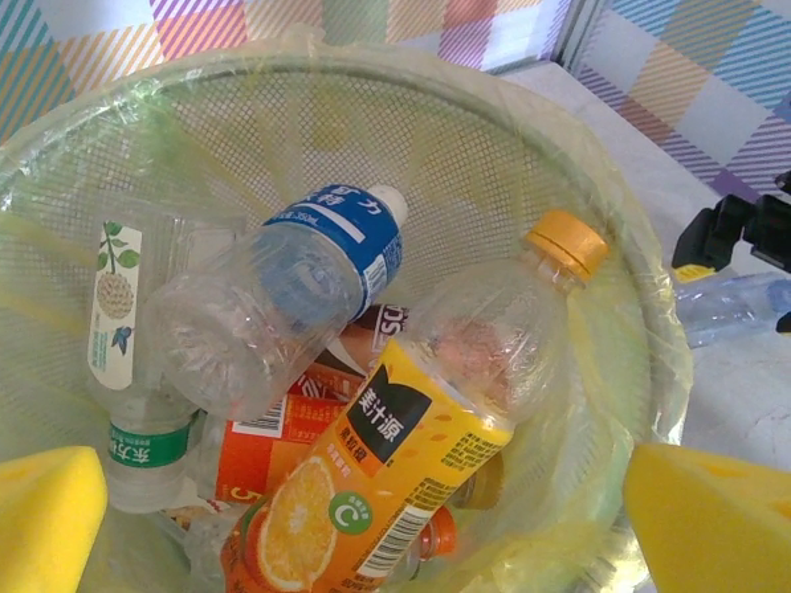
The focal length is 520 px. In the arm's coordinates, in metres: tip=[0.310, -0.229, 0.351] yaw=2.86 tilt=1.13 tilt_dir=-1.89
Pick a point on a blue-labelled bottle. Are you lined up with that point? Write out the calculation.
Blue-labelled bottle: pixel (239, 324)
Spot straight below the gripper: (334, 581)
Offset right in the picture ≈ -0.041 m
Offset up in the picture ≈ 0.080 m
Picture right, in the arm's axes = (cos(yaw), sin(yaw)) = (cos(2.86), sin(2.86)) = (-0.961, 0.278)
Picture up, in the arm's axes = (-sin(yaw), cos(yaw)) = (-0.278, -0.961)
Move = offset right × picture right + offset up × picture up = -0.041 × (-0.961, 0.278) + 0.080 × (-0.278, -0.961) = (0.017, -0.088) m
New position = tip + move = (0.310, -0.229) + (0.017, -0.088) = (0.327, -0.317) m
Distance to move = √(0.017² + (-0.088)²) = 0.090 m
Lined up (within 0.02 m)? 0.090 ≥ 0.02, so no
